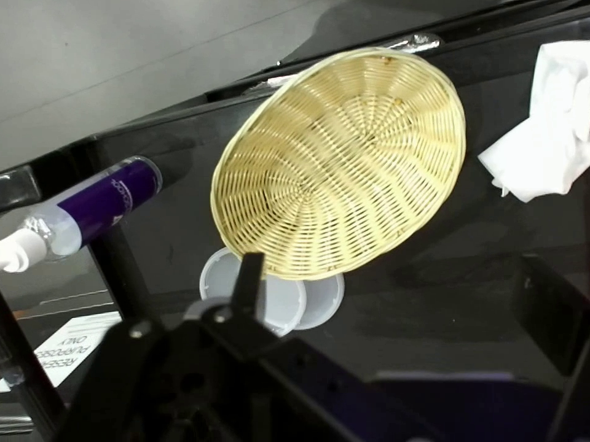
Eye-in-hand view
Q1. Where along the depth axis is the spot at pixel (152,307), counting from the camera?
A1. 557 mm

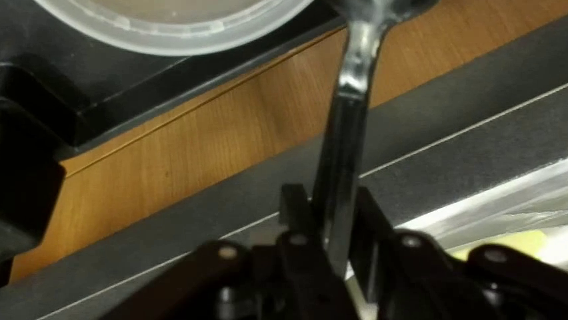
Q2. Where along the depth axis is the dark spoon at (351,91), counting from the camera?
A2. 145 mm

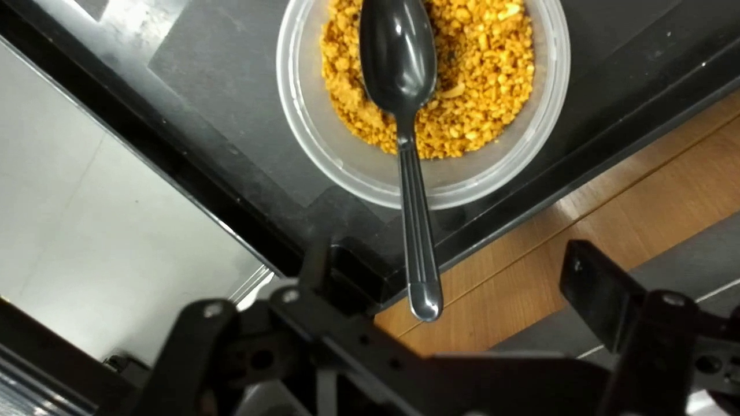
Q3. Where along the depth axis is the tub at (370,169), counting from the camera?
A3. 220 mm

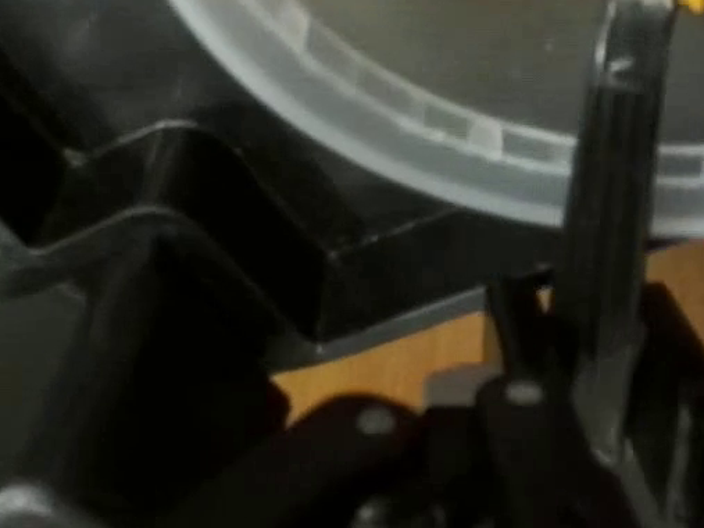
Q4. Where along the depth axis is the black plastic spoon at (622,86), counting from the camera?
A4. 134 mm

